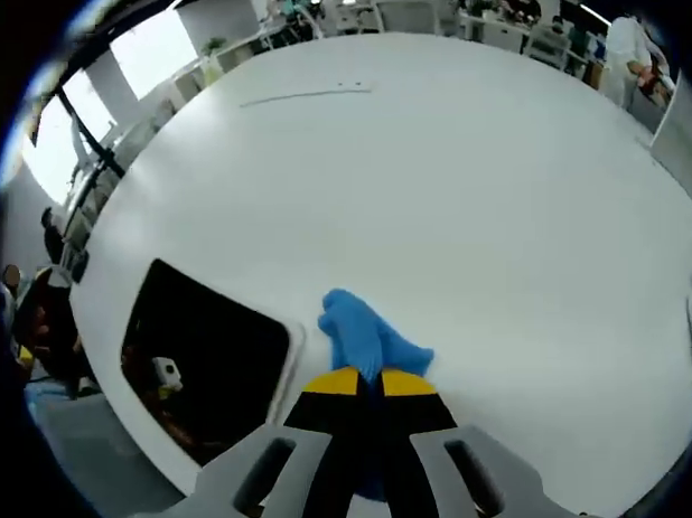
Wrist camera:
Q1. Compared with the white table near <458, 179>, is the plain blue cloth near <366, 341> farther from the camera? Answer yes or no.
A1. No

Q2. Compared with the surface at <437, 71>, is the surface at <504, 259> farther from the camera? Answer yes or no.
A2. No

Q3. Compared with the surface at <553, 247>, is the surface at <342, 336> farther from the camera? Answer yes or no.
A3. No

